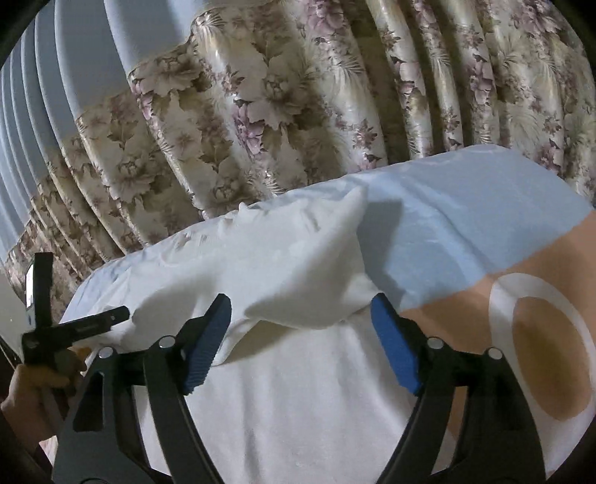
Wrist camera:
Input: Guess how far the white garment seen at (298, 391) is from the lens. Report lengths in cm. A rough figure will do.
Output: I'd say 12 cm.
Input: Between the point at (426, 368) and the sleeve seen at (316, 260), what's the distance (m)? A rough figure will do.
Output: 0.12 m or so.
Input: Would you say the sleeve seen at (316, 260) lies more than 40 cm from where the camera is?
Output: Nope.
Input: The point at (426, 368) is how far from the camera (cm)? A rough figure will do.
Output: 6 cm, roughly.
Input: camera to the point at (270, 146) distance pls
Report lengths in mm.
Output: Roughly 437 mm from the viewpoint.
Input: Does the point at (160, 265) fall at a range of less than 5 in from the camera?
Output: Nope.
